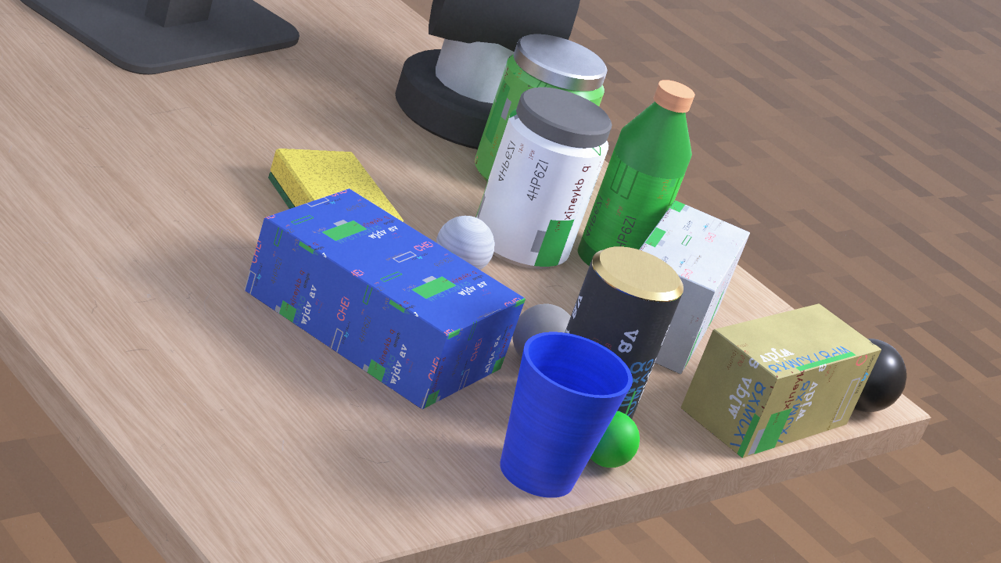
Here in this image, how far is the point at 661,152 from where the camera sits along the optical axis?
1.528m

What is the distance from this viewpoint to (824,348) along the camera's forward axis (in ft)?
4.672

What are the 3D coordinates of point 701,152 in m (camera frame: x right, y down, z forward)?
(0.383, -0.245, 3.696)

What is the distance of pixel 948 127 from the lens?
423.5 cm

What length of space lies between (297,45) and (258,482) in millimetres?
685

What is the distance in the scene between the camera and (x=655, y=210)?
61.17 inches

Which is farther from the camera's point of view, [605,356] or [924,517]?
[924,517]

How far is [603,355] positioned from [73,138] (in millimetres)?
484

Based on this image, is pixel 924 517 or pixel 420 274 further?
pixel 924 517

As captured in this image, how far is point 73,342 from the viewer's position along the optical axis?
1270mm

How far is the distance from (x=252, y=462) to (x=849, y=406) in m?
0.491

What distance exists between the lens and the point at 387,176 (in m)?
1.615

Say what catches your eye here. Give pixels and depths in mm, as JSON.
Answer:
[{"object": "jar", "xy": [544, 177], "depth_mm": 1504}, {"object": "box", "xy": [780, 378], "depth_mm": 1366}]

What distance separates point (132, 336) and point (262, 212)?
0.229m

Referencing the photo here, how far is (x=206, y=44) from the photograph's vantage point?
67.21 inches

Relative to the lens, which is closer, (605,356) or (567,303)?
(605,356)

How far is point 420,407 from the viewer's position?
4.345 ft

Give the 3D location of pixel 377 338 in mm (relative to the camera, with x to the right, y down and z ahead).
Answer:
(-84, 39, 1331)
